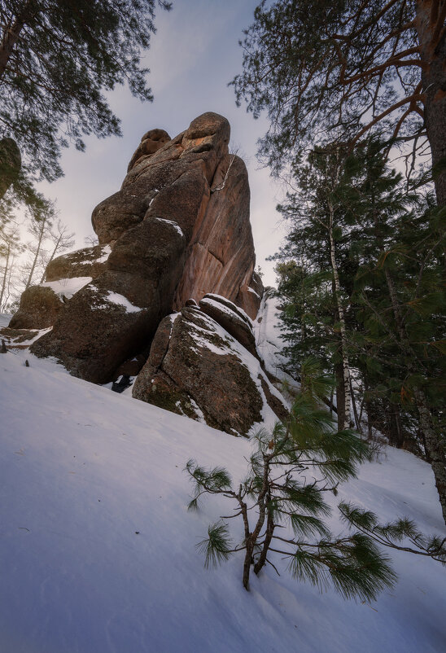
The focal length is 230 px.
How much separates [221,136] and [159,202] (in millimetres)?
8132

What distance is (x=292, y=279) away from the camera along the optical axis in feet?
29.7

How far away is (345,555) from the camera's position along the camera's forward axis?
1.31m

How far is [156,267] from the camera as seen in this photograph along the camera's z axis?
8.21 metres

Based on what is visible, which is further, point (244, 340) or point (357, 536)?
point (244, 340)

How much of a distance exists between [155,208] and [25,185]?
528 cm

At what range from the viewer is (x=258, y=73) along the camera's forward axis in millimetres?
4934

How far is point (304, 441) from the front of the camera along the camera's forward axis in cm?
134

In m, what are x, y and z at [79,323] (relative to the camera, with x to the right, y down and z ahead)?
(-4.24, -0.08, 6.69)

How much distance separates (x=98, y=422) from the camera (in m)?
2.87

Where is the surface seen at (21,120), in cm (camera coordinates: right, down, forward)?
(-504, -514, 567)

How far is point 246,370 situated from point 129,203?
9731 millimetres

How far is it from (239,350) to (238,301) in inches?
428

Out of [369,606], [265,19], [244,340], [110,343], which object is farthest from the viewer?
[244,340]

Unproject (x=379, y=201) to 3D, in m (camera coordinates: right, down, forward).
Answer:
(2.30, -1.84, 3.33)

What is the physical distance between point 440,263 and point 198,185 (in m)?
10.9

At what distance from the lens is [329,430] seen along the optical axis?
131 cm

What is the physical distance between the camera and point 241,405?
5547 mm

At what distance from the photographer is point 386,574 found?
127 centimetres

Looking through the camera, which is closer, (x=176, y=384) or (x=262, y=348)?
(x=176, y=384)

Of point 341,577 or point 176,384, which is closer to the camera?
point 341,577

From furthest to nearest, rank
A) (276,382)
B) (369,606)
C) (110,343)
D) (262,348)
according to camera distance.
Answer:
(262,348) > (276,382) > (110,343) > (369,606)

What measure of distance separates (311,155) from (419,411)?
5.36 m
